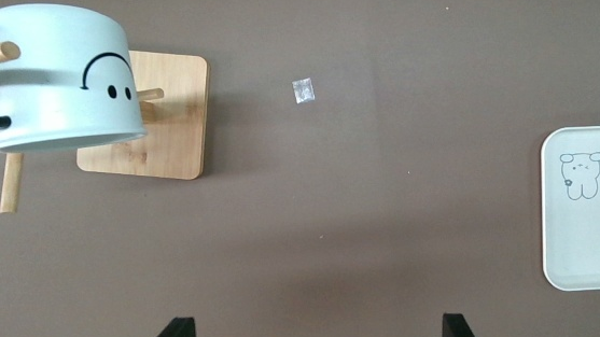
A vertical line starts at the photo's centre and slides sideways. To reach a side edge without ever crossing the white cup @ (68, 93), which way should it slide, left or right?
right
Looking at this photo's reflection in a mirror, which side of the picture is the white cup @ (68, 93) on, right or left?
right
